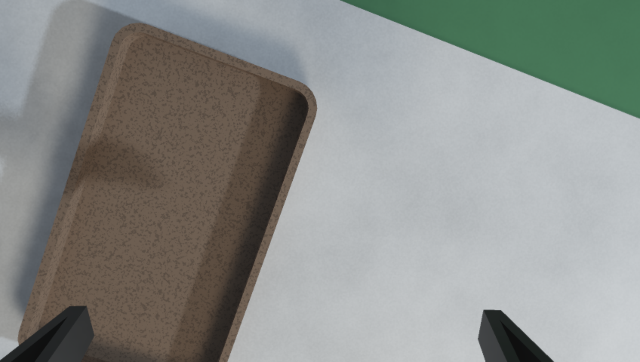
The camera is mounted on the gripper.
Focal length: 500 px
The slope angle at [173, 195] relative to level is 0°.
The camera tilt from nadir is 8°.
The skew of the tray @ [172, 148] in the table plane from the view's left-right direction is 70°.
